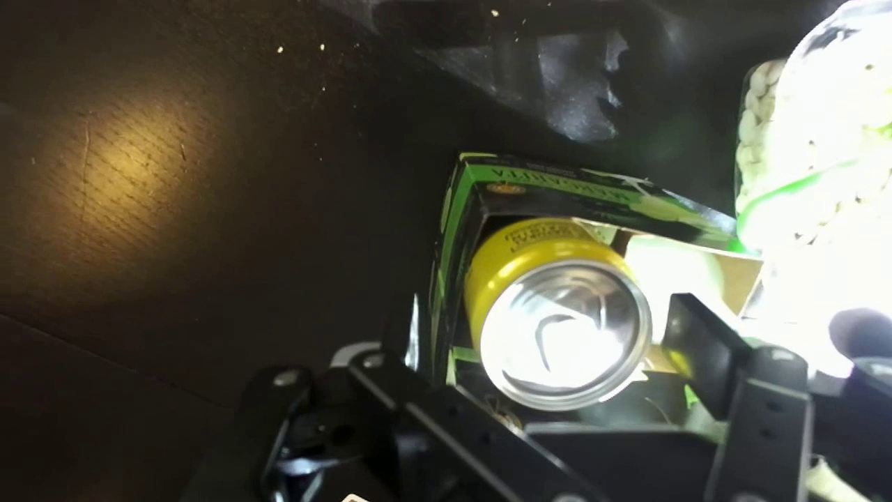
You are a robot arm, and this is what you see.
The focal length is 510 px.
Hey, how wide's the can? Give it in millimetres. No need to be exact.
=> The can: about 52 millimetres.
